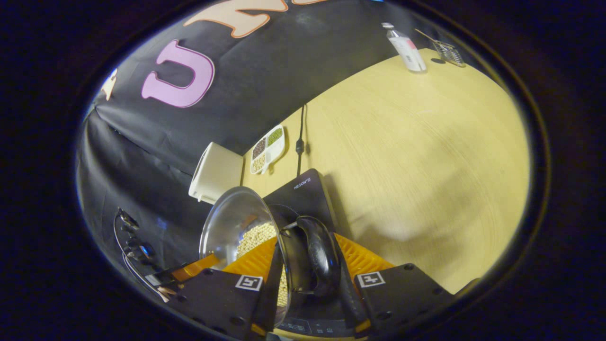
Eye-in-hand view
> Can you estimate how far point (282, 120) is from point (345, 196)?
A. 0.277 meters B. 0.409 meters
B. 0.409 meters
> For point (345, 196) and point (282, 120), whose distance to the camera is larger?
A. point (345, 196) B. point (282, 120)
B. point (282, 120)
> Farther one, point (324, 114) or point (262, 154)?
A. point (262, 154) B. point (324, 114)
A. point (262, 154)
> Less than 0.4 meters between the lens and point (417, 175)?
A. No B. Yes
B. Yes
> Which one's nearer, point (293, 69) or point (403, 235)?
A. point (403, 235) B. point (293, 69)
A. point (403, 235)
